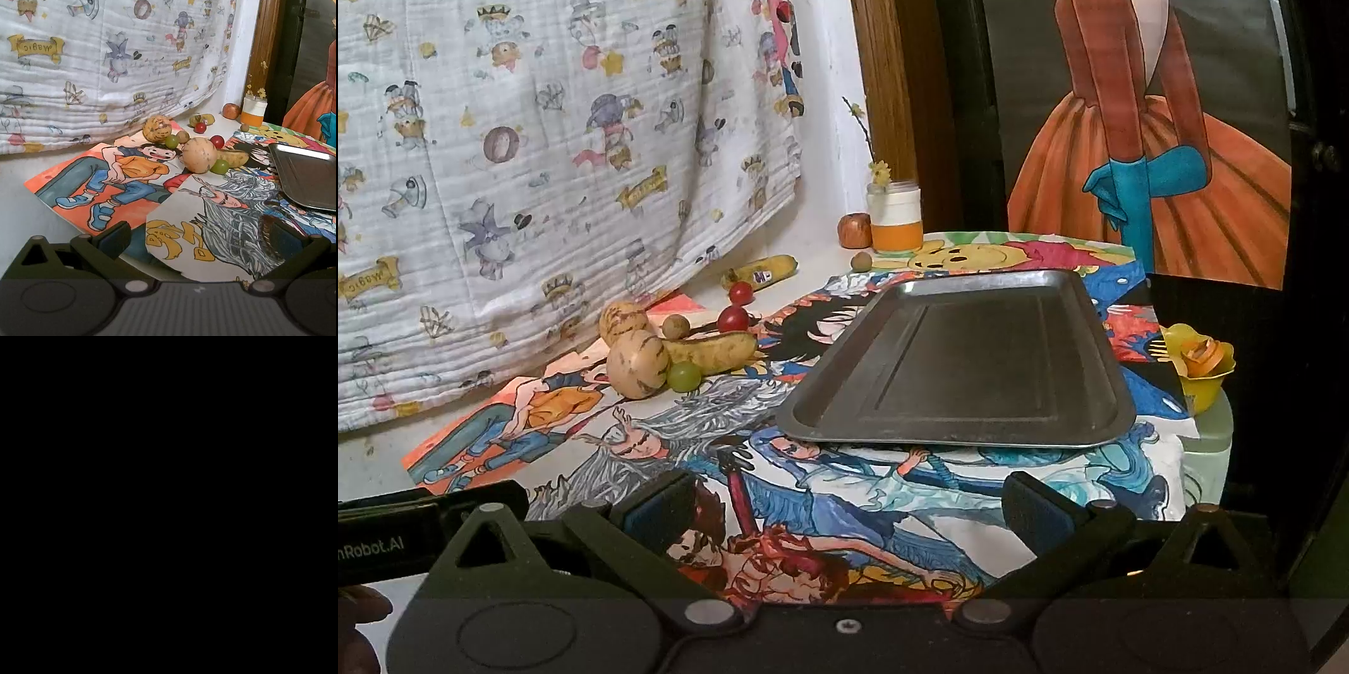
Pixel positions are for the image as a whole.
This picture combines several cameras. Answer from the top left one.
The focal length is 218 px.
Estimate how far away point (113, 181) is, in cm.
25.4
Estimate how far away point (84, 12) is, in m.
0.179
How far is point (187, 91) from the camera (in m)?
0.506
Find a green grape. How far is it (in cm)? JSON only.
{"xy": [219, 167], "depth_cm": 33.0}
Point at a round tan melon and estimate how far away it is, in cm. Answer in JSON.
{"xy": [199, 158], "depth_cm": 30.1}
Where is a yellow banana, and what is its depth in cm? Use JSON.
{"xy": [234, 158], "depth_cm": 35.3}
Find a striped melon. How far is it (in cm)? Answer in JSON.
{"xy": [157, 128], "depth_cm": 38.6}
